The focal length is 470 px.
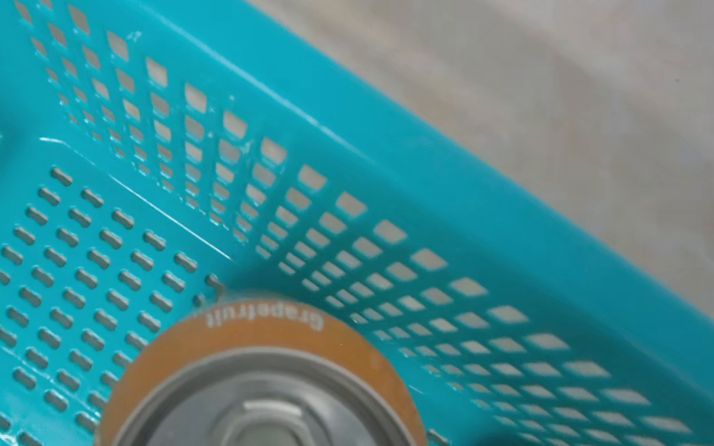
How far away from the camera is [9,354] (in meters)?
0.160

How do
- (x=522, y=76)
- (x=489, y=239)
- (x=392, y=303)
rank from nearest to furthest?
(x=489, y=239) → (x=392, y=303) → (x=522, y=76)

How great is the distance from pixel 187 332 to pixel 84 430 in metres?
0.127

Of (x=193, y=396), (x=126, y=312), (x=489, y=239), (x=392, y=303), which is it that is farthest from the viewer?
(x=126, y=312)

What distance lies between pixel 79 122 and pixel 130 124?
3.9cm

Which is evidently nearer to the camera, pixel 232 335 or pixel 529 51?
pixel 232 335

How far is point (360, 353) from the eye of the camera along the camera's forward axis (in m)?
0.088

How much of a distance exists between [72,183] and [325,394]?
14.8 centimetres

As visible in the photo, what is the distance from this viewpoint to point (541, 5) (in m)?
0.226

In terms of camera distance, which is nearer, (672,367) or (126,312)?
(672,367)

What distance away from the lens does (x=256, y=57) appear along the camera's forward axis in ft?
0.308

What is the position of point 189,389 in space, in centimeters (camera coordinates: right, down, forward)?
(-2.9, 2.7, 7.6)

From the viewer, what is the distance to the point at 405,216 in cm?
10.8

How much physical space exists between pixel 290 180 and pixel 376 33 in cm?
11.3

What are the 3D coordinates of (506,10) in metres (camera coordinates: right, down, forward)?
(0.059, -0.083, 0.222)

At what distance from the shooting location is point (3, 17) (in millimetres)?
113

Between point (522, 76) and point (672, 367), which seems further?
point (522, 76)

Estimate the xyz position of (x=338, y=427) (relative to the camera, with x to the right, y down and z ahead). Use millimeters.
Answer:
(-4, 32, 79)

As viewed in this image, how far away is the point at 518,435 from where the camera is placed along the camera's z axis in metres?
0.196

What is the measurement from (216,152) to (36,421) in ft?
0.437

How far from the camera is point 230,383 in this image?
77 mm

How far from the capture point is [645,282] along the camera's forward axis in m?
0.110

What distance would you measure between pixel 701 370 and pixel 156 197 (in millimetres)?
165
